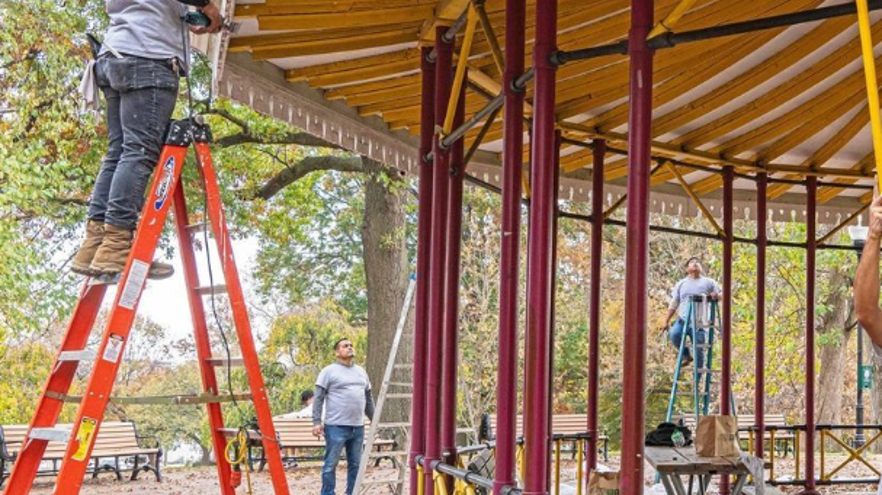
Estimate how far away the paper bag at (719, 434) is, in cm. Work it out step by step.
Opposite edges: (693, 437), (738, 437)
True size ≈ 26.4 cm
Size in the image = 738 - 693 = 45 px
Focal length ≈ 1290 px
Distance = focal length · true size / size in the image = 1290 · 26.4 / 45 = 756.8 cm
